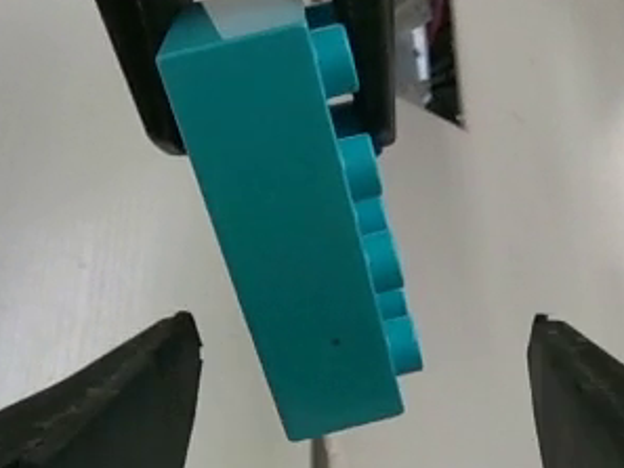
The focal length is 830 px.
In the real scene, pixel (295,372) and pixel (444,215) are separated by 16.1 inches, point to point.
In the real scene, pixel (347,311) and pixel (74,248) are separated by 10.3 inches, point to point.
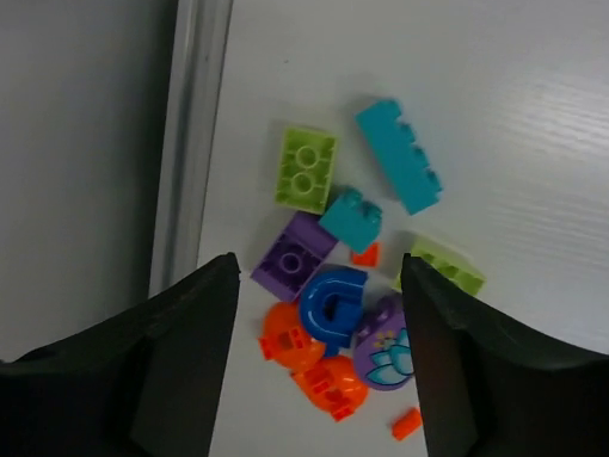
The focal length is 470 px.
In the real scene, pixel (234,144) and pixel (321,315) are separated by 4.8 inches, point to point.
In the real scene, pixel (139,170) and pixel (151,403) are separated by 12.8 inches, point to point.
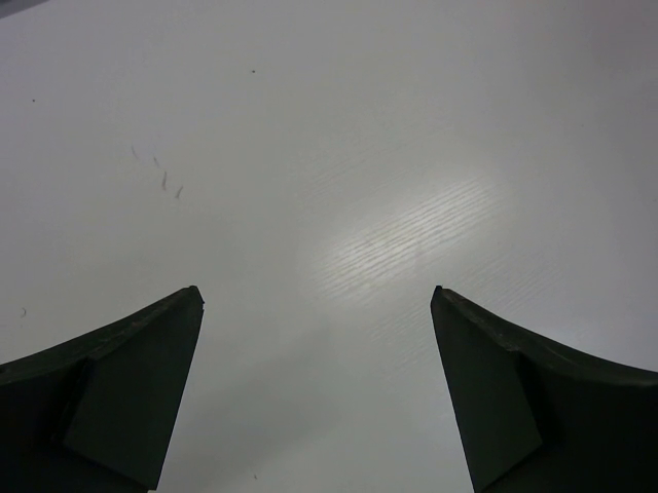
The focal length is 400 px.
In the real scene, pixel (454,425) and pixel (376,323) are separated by 4.6 inches, point to point.
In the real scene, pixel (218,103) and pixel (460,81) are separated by 9.7 inches, point to point.
